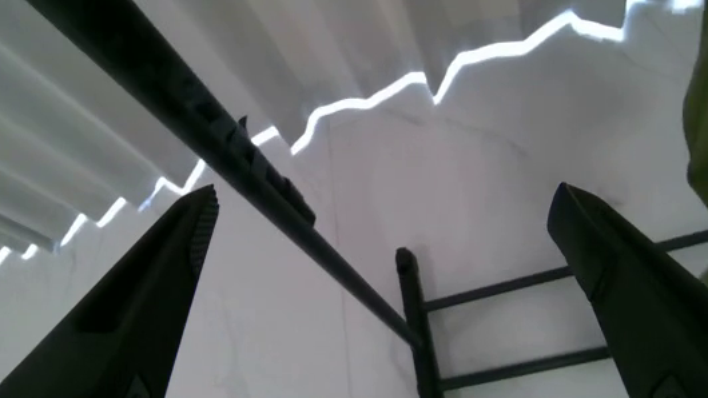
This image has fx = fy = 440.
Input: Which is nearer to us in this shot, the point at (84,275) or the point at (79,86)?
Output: point at (79,86)
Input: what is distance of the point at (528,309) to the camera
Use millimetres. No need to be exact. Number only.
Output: 763
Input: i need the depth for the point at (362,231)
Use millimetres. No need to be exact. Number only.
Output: 990
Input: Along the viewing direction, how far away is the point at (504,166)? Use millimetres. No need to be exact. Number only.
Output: 935
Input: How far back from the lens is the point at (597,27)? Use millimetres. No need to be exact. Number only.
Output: 1028
